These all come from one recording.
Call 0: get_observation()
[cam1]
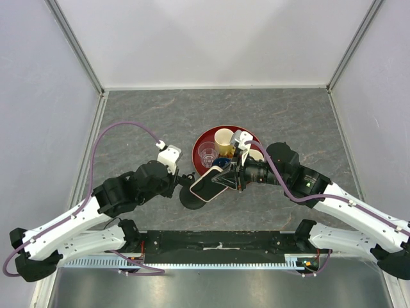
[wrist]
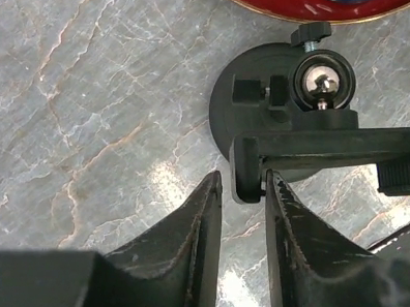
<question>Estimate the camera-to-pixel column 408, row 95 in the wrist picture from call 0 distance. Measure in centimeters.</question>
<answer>Estimated at 31.9 cm.</answer>
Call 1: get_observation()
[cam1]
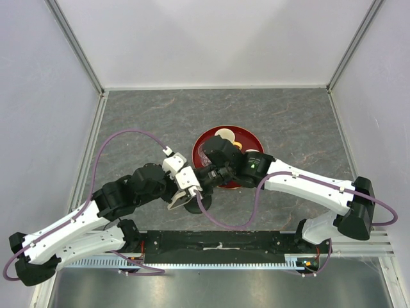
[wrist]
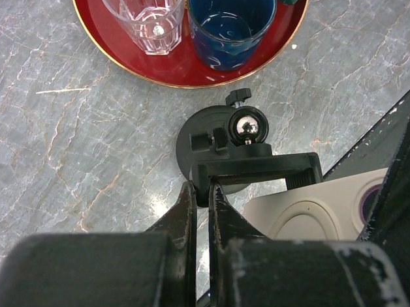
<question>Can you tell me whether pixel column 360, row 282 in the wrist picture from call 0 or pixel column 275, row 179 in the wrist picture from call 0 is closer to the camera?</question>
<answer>Pixel column 360, row 282 in the wrist picture from call 0, by the look of it.</answer>
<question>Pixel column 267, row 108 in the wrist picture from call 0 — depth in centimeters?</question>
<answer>Looks like 31.4 cm.</answer>
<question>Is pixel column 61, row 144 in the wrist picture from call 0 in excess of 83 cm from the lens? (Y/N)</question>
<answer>N</answer>
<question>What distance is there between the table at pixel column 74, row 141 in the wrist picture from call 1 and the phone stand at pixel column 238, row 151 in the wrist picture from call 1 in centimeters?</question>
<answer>It comes to 25.4 cm.</answer>
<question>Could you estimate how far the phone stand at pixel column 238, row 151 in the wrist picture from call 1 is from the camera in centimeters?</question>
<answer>Estimated at 15.4 cm.</answer>
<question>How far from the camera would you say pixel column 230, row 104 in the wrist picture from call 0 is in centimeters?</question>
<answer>Close to 31.3 cm.</answer>
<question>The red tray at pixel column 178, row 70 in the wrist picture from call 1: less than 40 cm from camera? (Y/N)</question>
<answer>Y</answer>
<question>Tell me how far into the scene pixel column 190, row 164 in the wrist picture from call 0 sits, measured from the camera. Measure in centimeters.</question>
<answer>Roughly 33.4 cm from the viewpoint.</answer>
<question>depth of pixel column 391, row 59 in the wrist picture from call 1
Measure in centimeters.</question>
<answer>Pixel column 391, row 59 in the wrist picture from call 1 sits about 34.3 cm away.</answer>
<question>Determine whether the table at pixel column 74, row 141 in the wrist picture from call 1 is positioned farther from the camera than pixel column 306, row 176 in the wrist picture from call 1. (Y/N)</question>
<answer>Y</answer>
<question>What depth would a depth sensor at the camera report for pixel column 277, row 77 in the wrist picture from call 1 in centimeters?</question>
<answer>33.7 cm or so.</answer>
